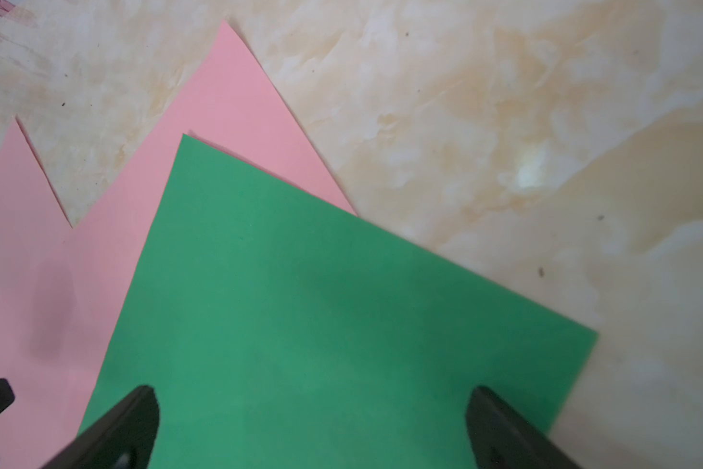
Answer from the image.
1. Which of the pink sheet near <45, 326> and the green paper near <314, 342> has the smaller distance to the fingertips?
green paper
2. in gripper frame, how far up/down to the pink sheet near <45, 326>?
down 7.8 cm
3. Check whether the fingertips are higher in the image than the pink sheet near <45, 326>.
no
